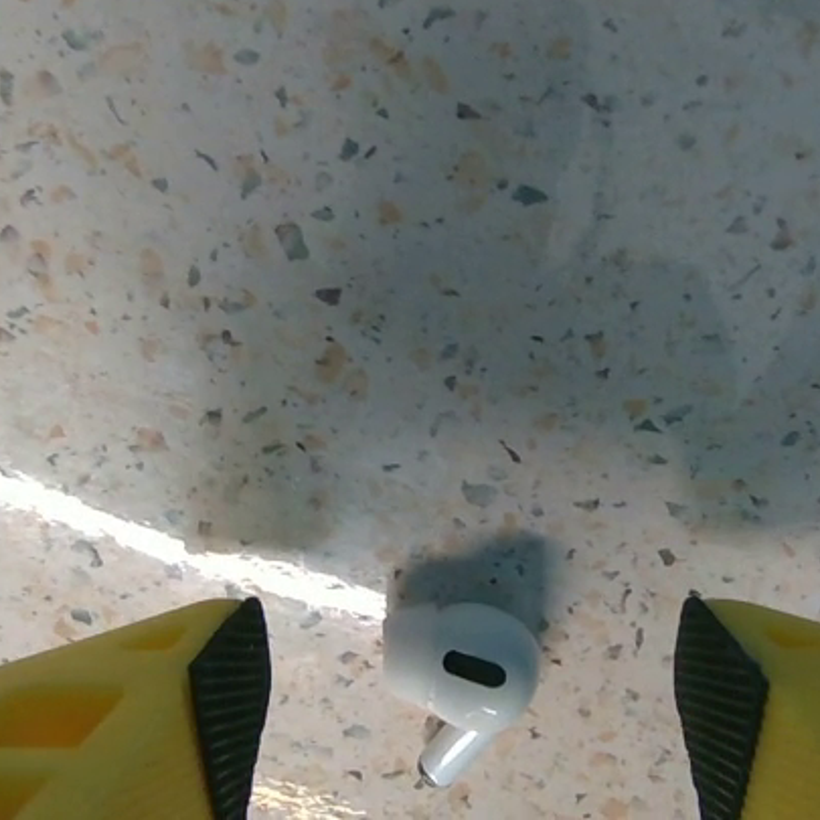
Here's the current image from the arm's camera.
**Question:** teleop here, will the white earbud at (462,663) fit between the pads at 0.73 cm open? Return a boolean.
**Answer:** False

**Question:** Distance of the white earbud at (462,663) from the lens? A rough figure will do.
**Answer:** ~10 cm

